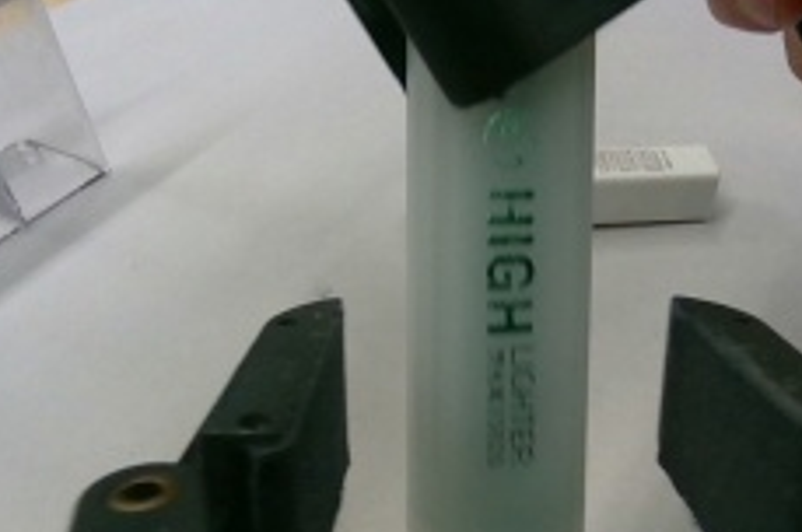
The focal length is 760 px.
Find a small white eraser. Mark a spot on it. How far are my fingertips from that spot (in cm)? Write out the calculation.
Where the fingertips would meet: pixel (513, 348), depth ≈ 11.2 cm
Small white eraser: pixel (653, 180), depth ≈ 24.1 cm
Forward = object depth - fingertip depth = 24.1 - 11.2 = 12.9 cm
Right of the fingertips ≈ 5.7 cm
Down from the fingertips ≈ -4.6 cm
Straight-line distance = √(forward² + right² + down²) = √(12.9² + 5.7² + (-4.6)²) = 14.8 cm
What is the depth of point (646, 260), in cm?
24.3
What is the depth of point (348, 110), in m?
0.330
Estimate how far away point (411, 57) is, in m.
0.092
